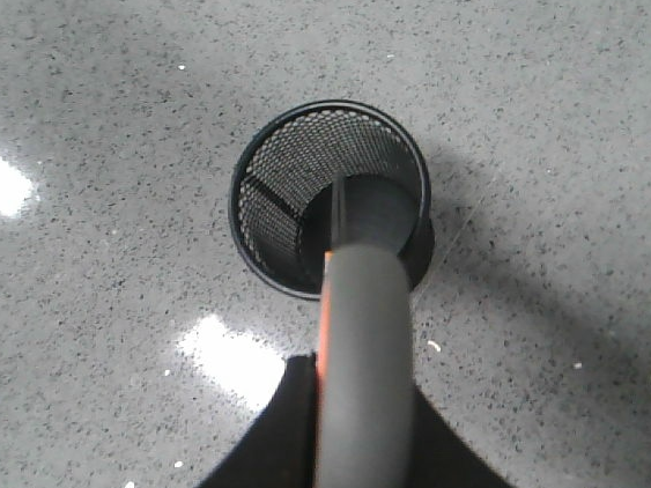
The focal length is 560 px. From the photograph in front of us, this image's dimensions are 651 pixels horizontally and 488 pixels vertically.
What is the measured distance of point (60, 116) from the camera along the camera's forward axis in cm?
39.9

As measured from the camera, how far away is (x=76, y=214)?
381 millimetres

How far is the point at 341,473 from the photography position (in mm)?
66

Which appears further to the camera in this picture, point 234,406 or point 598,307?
point 234,406

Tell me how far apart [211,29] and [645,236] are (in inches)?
11.75

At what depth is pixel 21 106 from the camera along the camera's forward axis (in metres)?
0.408

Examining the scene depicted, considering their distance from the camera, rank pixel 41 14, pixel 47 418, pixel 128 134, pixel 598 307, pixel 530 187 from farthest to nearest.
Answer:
pixel 41 14, pixel 128 134, pixel 47 418, pixel 530 187, pixel 598 307

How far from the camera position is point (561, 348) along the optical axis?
0.978ft

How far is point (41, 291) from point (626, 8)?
39.8cm

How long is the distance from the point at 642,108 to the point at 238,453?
31.9 cm

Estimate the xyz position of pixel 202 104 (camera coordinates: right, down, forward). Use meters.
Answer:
(-0.080, -0.092, 0.376)

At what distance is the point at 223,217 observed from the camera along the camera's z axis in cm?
35.7

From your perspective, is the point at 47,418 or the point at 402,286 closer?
the point at 402,286

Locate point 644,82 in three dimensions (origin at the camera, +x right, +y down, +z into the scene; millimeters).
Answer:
(180, -91, 316)

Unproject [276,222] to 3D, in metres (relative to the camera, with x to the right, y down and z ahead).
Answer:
(-0.026, -0.011, 0.300)

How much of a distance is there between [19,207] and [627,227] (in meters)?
0.379

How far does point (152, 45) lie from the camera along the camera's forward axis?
39.4cm

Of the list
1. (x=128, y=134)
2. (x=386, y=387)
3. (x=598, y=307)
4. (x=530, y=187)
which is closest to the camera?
(x=386, y=387)

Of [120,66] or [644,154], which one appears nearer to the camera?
[644,154]

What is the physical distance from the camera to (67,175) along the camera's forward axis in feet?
1.274

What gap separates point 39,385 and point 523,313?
29.4 centimetres

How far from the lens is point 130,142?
0.383m

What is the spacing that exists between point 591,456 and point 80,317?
1.003 ft
